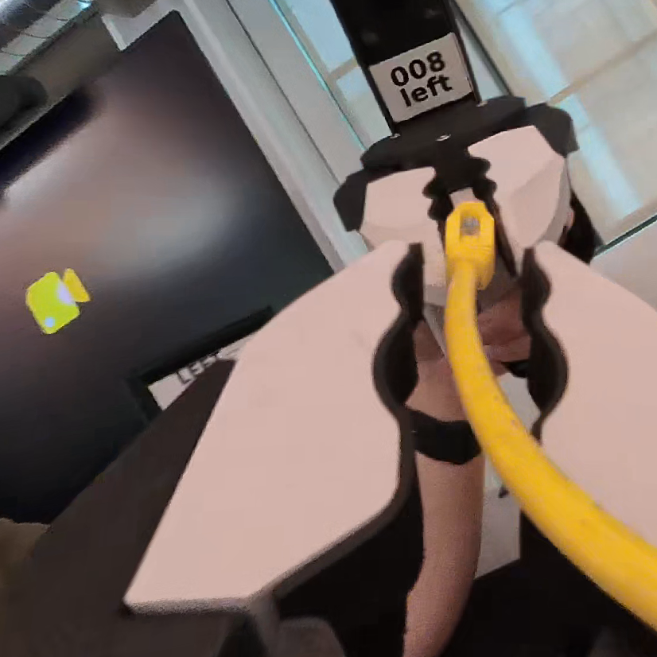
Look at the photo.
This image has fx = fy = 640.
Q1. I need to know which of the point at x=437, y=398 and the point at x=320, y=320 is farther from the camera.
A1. point at x=437, y=398

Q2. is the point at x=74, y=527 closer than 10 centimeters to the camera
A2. Yes.

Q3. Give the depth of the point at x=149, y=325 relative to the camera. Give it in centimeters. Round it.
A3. 178

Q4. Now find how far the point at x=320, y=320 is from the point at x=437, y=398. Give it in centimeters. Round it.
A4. 24

